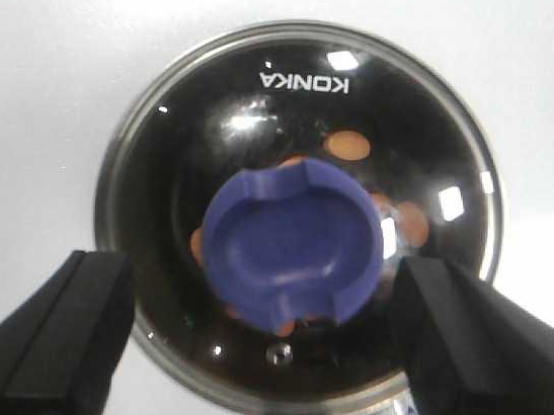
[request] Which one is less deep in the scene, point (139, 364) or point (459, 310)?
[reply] Point (459, 310)
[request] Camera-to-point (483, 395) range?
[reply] 7.5 cm
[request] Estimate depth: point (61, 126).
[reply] 29.7 cm
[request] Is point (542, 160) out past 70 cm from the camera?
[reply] No
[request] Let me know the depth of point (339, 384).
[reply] 21.7 cm
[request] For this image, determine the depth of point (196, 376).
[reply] 22.3 cm
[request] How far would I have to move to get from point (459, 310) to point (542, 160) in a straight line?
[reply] 23.1 cm
